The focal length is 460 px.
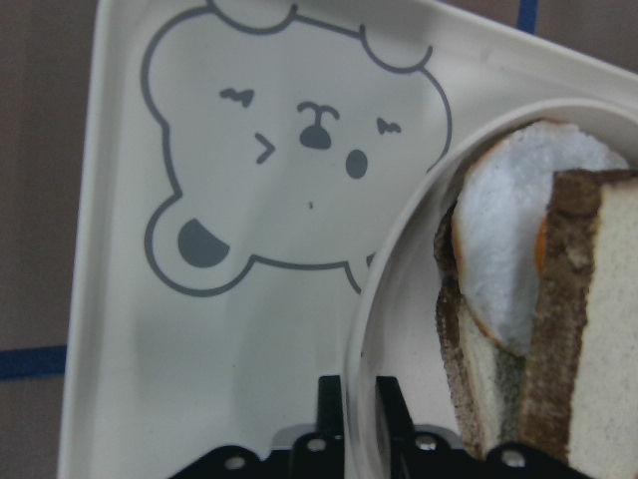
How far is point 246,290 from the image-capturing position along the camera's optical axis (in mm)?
157

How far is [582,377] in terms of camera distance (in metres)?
0.132

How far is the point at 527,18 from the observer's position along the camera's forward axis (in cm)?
20.4

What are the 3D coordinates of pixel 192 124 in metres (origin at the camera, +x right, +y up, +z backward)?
(-0.040, 0.037, -0.144)

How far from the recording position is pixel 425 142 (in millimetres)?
182

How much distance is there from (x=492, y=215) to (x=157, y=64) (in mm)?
116

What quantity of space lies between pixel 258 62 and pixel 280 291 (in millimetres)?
78

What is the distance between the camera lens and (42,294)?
0.141 meters

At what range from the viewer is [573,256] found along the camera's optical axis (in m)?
0.128

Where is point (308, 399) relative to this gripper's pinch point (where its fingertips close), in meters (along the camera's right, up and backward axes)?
(-0.017, 0.001, -0.005)

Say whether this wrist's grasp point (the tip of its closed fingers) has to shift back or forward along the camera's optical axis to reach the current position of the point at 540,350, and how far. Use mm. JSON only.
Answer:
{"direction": "back", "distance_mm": 24}

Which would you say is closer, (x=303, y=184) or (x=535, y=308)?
(x=535, y=308)

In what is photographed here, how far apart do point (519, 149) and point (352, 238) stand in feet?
0.213

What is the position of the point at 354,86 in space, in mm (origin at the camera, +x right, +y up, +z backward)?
(12, 58, -172)

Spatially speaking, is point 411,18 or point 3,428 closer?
point 3,428

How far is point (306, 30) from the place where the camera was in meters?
0.163

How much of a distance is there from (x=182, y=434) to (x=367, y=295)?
0.249 ft

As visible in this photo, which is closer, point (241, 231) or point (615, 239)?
point (615, 239)

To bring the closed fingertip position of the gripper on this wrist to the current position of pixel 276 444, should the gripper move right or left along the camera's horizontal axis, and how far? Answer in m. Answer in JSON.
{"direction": "left", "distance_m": 0.028}

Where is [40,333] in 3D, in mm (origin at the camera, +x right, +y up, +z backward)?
(-87, -28, -142)

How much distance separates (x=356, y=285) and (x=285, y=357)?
0.036m

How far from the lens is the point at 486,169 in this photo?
15.2cm

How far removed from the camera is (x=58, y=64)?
5.41 inches

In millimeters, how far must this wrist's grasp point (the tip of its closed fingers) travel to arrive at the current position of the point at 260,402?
34

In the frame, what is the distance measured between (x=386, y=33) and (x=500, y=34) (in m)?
0.047
